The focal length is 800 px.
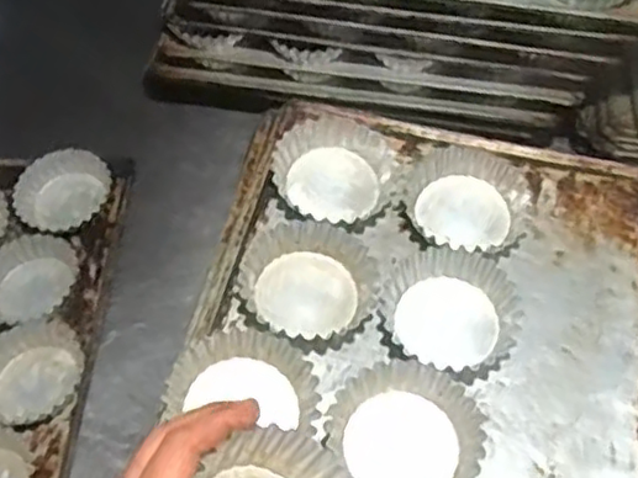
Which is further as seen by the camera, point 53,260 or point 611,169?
point 53,260

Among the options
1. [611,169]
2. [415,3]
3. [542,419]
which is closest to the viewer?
[542,419]

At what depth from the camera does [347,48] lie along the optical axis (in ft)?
2.745

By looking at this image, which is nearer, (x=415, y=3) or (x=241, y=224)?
(x=241, y=224)

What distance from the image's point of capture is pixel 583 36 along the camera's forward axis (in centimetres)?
77.0

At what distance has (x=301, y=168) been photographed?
661 millimetres

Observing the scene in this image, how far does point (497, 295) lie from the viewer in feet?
1.950

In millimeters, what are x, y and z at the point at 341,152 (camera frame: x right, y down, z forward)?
(19, -73, 667)

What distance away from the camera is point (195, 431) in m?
0.378

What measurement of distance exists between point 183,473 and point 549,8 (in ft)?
1.827

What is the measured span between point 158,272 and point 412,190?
30.4 centimetres

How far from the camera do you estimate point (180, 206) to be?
2.804 feet

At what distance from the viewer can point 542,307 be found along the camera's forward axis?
1.965 ft

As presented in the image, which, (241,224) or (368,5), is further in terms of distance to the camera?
(368,5)

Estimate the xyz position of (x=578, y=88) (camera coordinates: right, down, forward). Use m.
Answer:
(0.270, -0.157, 0.827)

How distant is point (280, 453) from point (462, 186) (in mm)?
321

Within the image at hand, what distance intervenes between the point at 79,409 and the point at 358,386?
303mm

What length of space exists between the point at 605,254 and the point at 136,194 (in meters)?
0.489

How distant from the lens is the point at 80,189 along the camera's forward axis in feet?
2.803

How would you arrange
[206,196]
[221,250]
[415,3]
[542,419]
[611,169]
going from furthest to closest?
[206,196] > [415,3] > [611,169] > [221,250] > [542,419]

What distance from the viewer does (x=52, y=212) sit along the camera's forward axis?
850 mm

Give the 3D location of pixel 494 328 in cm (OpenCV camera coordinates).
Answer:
(12.9, 6.6, 58.7)

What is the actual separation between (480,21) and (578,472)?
0.440 metres
